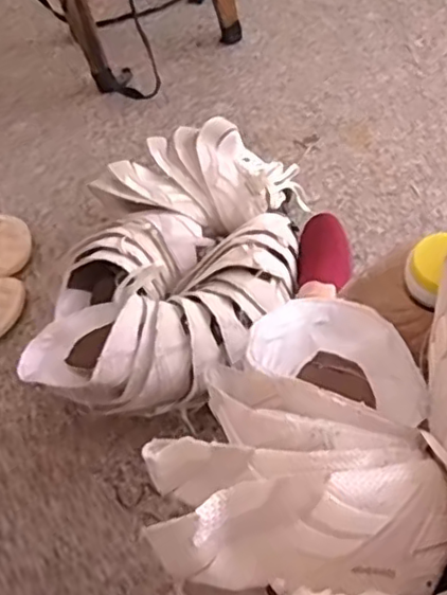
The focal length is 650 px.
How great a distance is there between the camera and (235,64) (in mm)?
1278

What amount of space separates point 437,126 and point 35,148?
2.452 ft

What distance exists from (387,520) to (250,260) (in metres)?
0.543

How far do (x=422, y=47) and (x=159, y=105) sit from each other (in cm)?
53.2

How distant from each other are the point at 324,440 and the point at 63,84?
1.117 meters

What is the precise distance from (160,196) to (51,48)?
0.631m

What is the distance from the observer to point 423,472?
410mm

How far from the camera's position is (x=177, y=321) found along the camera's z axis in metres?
0.851

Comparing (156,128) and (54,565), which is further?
(156,128)

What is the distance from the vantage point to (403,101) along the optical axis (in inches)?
45.72

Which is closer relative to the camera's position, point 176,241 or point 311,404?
point 311,404

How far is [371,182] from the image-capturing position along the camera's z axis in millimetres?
1078

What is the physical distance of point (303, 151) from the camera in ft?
3.721

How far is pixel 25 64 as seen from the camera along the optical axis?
138.7 cm

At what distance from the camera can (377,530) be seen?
0.382 meters

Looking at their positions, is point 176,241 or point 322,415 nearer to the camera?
point 322,415

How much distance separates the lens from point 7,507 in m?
0.922

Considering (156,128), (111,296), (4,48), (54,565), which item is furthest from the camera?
(4,48)

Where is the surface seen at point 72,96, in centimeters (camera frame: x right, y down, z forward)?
(-29.7, -39.8, 129.6)

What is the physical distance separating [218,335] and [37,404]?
30.3cm

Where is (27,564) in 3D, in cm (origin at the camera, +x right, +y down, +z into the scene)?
(-23.8, 32.6, 88.3)

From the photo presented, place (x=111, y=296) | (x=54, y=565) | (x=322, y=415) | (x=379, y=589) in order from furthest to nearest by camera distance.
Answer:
(x=111, y=296) → (x=54, y=565) → (x=322, y=415) → (x=379, y=589)

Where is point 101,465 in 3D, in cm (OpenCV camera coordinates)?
(-15.9, 22.0, 92.6)
